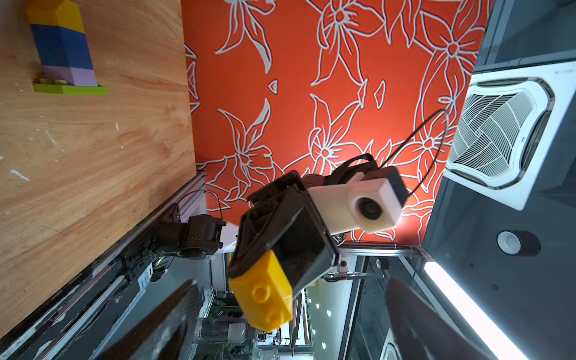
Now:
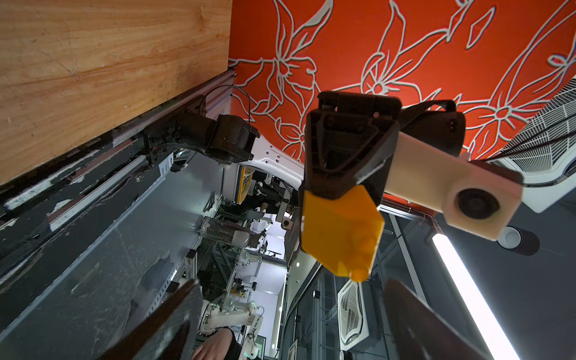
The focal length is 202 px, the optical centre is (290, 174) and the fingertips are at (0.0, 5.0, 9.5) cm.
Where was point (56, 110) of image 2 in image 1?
[45, 264]
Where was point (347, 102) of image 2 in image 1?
[262, 194]
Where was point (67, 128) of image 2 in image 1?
[53, 275]
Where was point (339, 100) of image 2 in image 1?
[255, 197]
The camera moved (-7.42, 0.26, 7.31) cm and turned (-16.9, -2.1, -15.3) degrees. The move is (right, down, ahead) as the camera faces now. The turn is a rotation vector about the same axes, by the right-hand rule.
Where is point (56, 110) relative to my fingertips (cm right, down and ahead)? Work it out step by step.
In image 1: (45, 264)
Lens distortion: small, but non-square pixels can throw off triangulation
Depth by eye ≈ 19.1 cm
Right of the camera ≈ -22.3 cm
Down from the camera ≈ -5.7 cm
From the fingertips = (right, down, depth) − fingertips = (-22.3, -5.7, 19.1) − (0.0, 5.0, 9.5) = (-22.3, -10.7, 9.6) cm
Would closing now pinch that exact spot? no
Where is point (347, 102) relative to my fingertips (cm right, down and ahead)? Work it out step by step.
In image 1: (262, 194)
Lens distortion: small
With the camera's turn undone = (262, 194) rotated by (16.9, 2.1, 15.3) degrees = (273, 127)
Parallax in x = 273 − 347 = -74 px
Pixels from centre = 273 − 290 = -17 px
Depth = (focal length × move right − pixels from centre × move ahead) ÷ parallax = (202 × (-7.42) − (-17) × 7.31) ÷ (-74) = (-1498.84 − (-124.27)) ÷ (-74) = -1374.57 ÷ (-74) = 18.6 cm
Right of the camera ≈ 5.2 cm
Down from the camera ≈ -6.2 cm
From the fingertips = (right, down, depth) − fingertips = (5.2, -6.2, 18.6) − (0.0, 5.0, 9.5) = (5.2, -11.2, 9.1) cm
Would closing now pinch that exact spot? no
